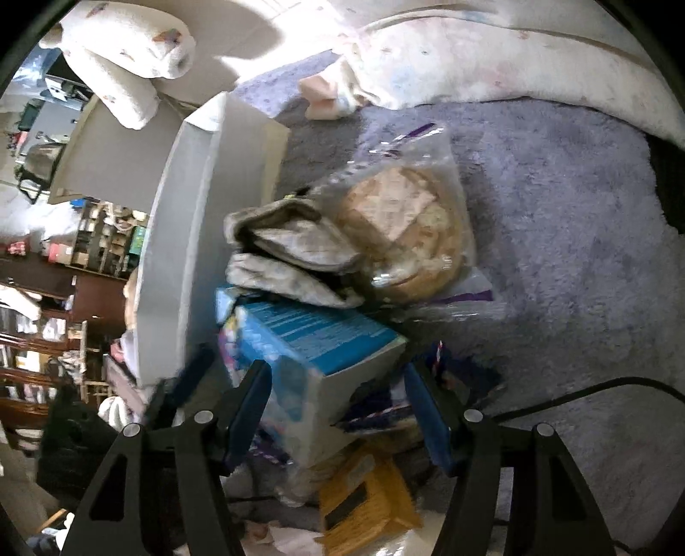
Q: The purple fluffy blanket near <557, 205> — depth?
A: Judging by eye, the purple fluffy blanket near <557, 205> is 11.2 cm from the camera.
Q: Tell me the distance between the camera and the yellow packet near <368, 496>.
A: In camera coordinates, the yellow packet near <368, 496> has a depth of 12.4 cm.
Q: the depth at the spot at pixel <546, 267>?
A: The spot at pixel <546, 267> has a depth from the camera of 11.6 cm.
